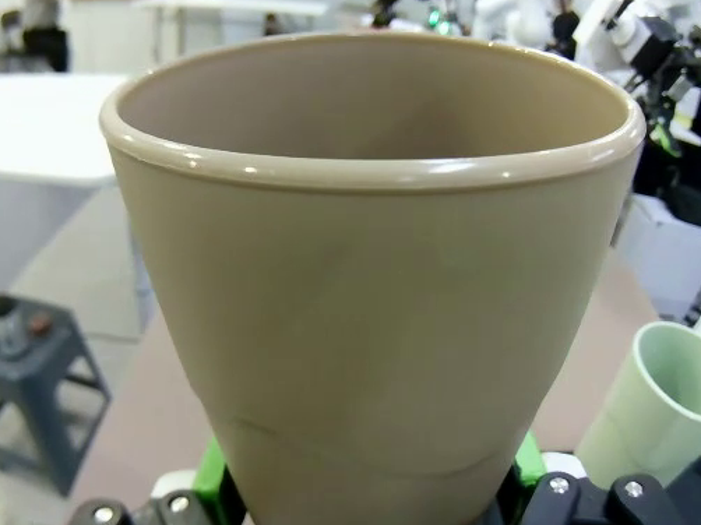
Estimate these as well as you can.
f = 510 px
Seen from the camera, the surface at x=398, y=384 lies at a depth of 2.4 inches.
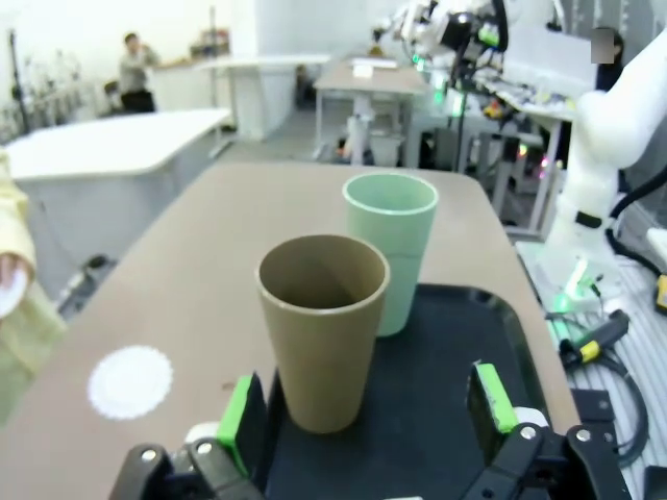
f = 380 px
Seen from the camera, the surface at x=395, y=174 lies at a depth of 14.6 inches.
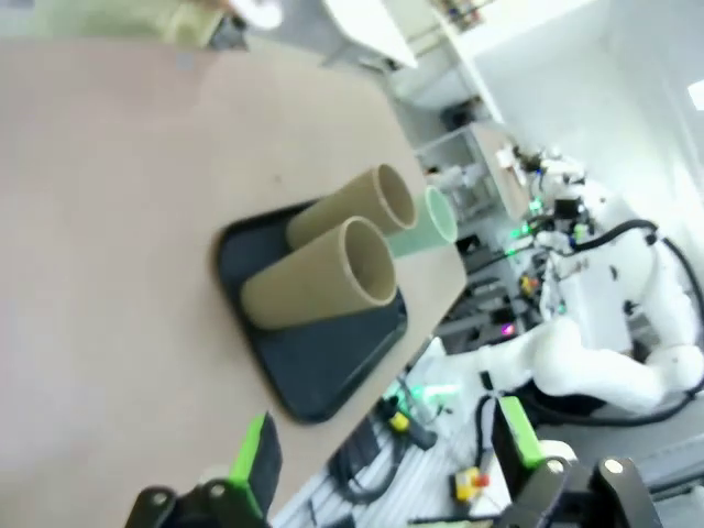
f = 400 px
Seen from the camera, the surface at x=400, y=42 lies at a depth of 56.3 inches.
